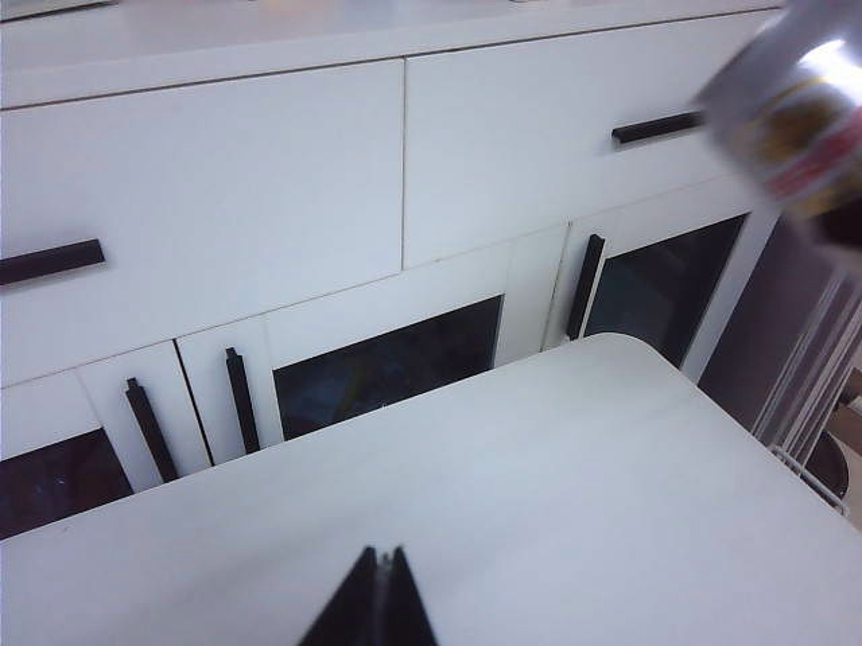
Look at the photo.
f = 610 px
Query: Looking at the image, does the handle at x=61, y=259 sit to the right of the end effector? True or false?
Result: False
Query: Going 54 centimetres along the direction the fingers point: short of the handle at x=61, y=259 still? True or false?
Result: False
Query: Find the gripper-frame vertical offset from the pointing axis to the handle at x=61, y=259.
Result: 7.2 centimetres down
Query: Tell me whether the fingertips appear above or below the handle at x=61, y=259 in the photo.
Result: Below
